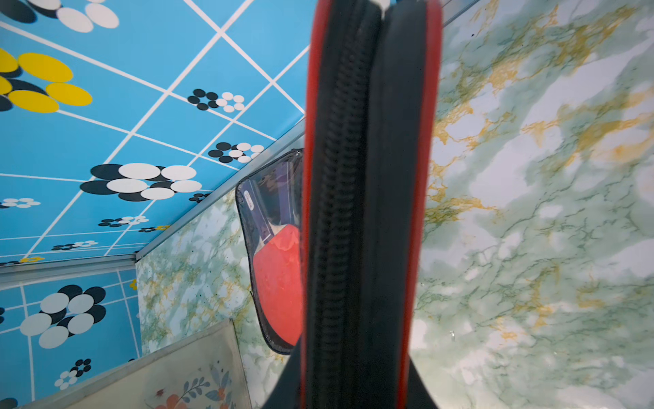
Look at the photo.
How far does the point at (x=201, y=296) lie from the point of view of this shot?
484 mm
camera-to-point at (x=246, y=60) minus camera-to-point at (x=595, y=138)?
76 mm
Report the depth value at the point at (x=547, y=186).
214 mm
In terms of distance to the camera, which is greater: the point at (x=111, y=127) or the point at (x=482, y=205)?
the point at (x=111, y=127)
